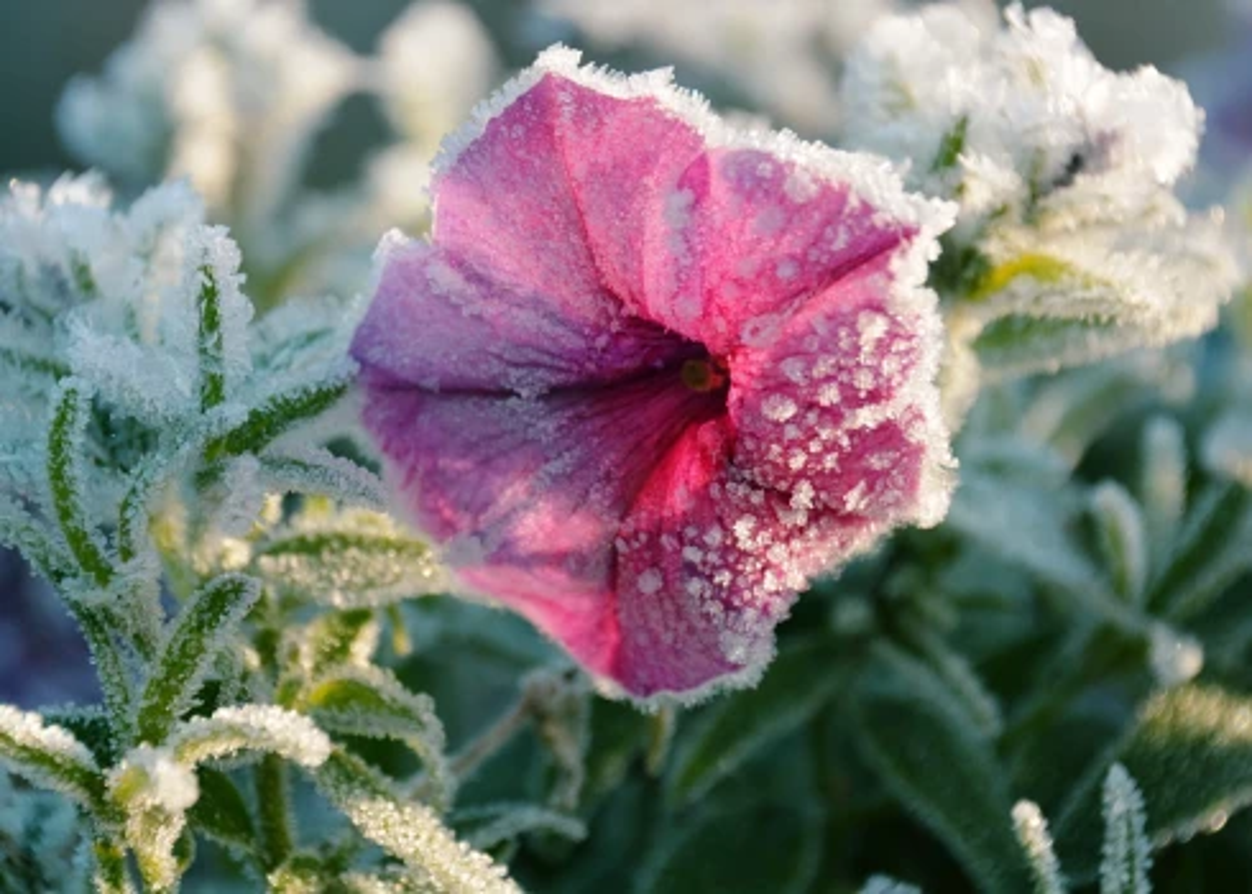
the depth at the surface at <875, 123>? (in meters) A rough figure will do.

Roughly 0.28m from the viewpoint.

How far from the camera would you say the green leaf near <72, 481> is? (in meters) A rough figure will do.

Approximately 0.25m.

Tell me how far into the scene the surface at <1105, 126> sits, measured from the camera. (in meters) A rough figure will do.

0.26m.

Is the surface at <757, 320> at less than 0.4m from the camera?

yep

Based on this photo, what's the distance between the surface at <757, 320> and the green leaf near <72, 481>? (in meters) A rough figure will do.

That's roughly 0.07m.

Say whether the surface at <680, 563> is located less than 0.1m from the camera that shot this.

nope

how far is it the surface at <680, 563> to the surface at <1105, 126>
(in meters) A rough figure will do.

About 0.07m, straight-line.

